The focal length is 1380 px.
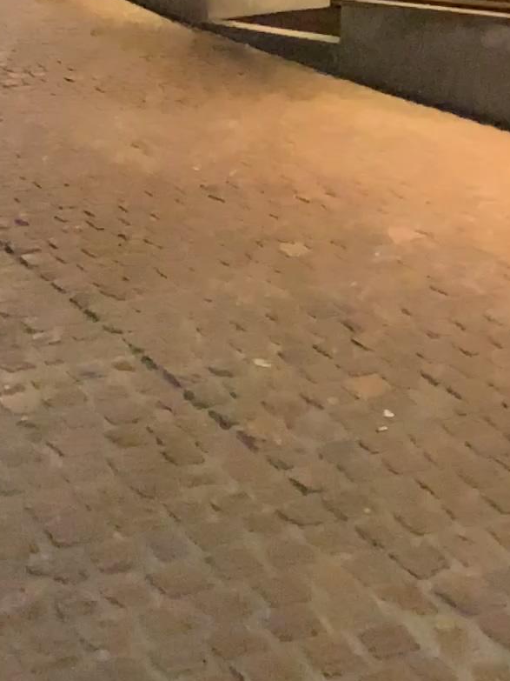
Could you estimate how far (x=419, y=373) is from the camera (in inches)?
128

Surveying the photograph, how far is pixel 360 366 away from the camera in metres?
3.26

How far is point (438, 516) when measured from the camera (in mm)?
2629

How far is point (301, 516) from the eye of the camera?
8.50ft

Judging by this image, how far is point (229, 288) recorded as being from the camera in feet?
12.1

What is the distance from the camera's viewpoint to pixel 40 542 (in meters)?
2.41

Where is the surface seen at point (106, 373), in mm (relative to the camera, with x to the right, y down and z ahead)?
(-338, 74, 3124)

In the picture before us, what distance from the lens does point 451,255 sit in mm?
4055

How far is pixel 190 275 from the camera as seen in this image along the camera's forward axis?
148 inches

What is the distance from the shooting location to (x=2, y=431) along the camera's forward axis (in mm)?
2798
